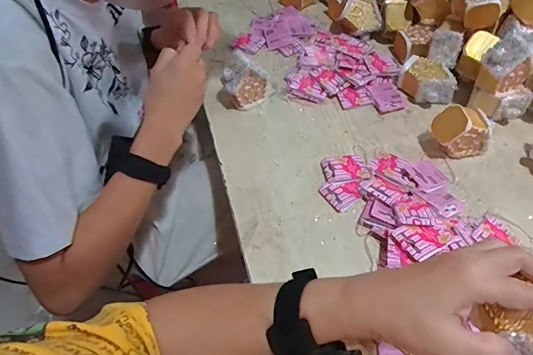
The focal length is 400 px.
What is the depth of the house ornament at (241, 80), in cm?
61.0
